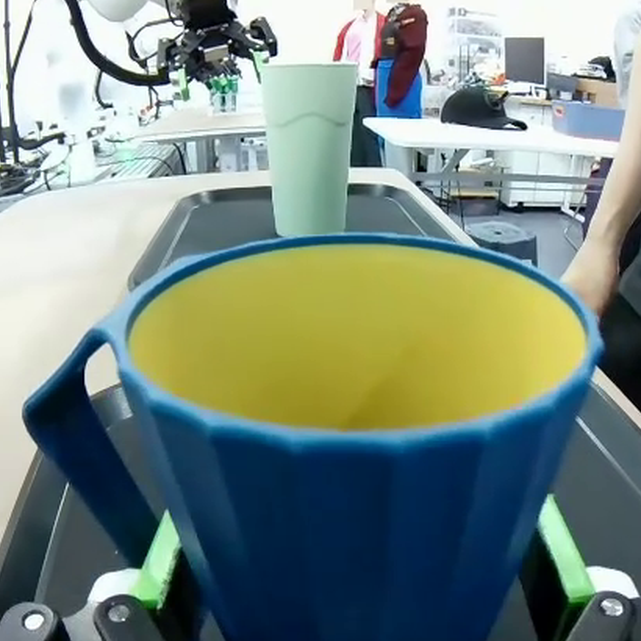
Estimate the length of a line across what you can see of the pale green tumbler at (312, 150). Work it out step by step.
Physical size: about 7.1 cm
Opposite edges: (269, 150), (349, 150)
Size in pixels = 349 - 269 = 80 px
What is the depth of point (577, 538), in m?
0.198
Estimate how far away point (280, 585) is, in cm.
8.1
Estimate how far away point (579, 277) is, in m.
0.565
